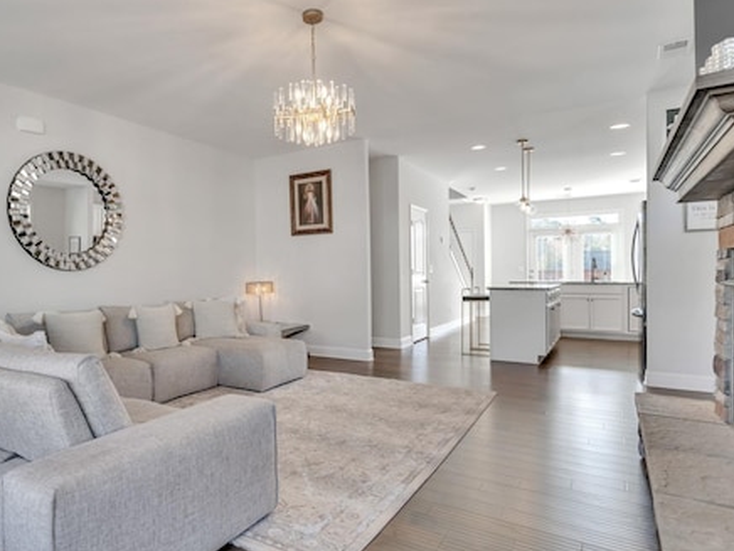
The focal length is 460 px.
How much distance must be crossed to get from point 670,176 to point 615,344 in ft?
18.5

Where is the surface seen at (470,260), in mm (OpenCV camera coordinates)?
(2441, -381, 11785)

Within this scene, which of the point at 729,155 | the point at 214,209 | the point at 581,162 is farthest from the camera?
the point at 581,162

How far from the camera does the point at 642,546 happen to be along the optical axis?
2147 mm

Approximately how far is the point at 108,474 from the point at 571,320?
8234 millimetres

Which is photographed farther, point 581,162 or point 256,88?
point 581,162

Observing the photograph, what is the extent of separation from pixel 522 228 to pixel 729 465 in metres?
10.7

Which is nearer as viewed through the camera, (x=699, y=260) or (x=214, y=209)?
(x=699, y=260)

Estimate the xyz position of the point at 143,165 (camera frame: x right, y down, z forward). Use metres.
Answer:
(-2.53, -1.24, 4.87)

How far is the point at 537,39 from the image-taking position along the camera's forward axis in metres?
3.47

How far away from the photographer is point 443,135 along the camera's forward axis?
5908 millimetres

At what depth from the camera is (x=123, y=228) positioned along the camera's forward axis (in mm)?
4617

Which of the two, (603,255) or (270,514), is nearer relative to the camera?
(270,514)

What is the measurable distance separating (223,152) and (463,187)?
18.0ft

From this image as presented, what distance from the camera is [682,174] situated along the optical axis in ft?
8.10

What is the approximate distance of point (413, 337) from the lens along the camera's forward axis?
735cm

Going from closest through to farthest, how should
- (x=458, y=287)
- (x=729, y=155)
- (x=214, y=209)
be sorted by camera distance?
(x=729, y=155), (x=214, y=209), (x=458, y=287)

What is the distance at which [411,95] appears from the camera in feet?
14.5

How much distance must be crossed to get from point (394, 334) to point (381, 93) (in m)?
3.59

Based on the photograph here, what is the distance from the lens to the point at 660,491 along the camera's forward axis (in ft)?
6.17

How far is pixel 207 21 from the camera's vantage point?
2.85m

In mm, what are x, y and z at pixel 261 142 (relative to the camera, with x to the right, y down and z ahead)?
(-1380, -1715, 5772)

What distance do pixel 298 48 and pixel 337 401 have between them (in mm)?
2894
